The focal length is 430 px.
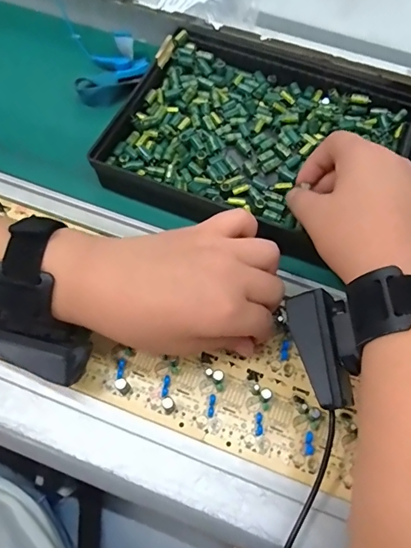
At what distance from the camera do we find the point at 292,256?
33.0 cm

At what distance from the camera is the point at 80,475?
0.895 ft

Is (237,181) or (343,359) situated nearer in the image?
(343,359)

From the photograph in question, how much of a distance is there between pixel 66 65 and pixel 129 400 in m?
0.353

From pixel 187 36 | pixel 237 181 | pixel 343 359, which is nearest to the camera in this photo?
pixel 343 359

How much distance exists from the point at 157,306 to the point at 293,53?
0.267 metres

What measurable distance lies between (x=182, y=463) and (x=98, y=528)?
0.632 feet

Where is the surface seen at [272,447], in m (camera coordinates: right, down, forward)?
(0.046, 0.118, 0.288)

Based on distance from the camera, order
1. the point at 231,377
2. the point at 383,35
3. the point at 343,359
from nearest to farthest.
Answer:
the point at 343,359 < the point at 231,377 < the point at 383,35

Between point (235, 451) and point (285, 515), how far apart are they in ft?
0.162

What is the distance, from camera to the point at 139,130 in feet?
1.202

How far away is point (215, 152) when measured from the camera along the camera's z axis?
0.365m

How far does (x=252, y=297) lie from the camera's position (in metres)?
0.266

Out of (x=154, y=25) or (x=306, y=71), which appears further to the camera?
(x=154, y=25)

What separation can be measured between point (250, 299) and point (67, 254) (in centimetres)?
11.2

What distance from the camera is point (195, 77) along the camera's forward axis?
0.399 meters

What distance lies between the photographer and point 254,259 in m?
0.268

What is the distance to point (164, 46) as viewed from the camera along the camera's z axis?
0.389 meters

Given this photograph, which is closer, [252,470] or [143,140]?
[252,470]

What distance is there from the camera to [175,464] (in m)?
0.274

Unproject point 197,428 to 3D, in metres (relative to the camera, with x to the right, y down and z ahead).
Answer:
(-0.005, 0.106, 0.294)

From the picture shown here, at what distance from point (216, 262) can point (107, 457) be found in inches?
5.68

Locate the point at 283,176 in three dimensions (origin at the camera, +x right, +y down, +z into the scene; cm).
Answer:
(6.4, -8.0, 36.0)
